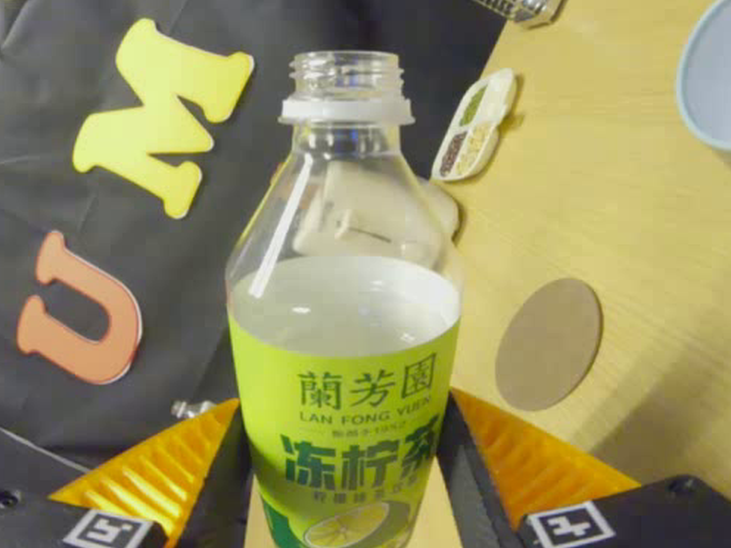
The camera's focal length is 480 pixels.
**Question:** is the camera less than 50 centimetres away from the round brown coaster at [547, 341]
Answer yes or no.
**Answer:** Yes

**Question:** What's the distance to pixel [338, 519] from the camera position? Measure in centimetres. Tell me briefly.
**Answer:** The distance between the lens and pixel [338, 519] is 12.3 centimetres.

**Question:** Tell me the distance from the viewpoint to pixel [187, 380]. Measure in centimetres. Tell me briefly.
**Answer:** Along the camera's viewing axis, pixel [187, 380] is 88.2 centimetres out.

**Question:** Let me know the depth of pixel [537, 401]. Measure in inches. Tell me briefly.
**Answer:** In camera coordinates, pixel [537, 401] has a depth of 11.5 inches.

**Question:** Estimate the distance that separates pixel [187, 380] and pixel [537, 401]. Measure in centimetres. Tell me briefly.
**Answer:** Between pixel [187, 380] and pixel [537, 401], the distance is 76.4 centimetres.

